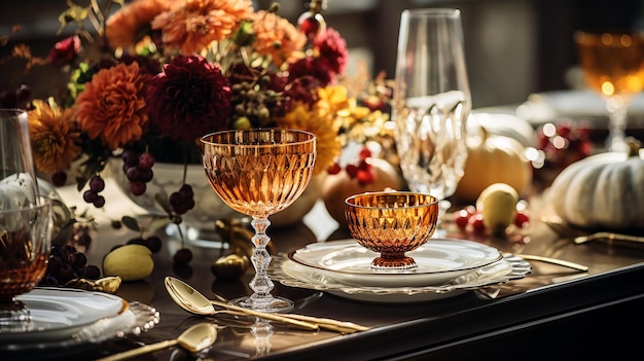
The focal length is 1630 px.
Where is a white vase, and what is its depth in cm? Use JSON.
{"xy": [205, 199], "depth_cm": 182.7}
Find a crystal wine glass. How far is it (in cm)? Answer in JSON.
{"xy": [431, 103], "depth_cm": 190.3}
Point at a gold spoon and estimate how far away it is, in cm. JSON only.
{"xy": [209, 310], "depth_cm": 155.4}
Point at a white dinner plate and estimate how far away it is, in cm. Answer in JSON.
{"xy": [398, 294], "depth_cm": 157.9}
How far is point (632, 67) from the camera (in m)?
2.464
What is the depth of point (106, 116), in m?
1.745
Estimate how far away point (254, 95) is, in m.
1.789
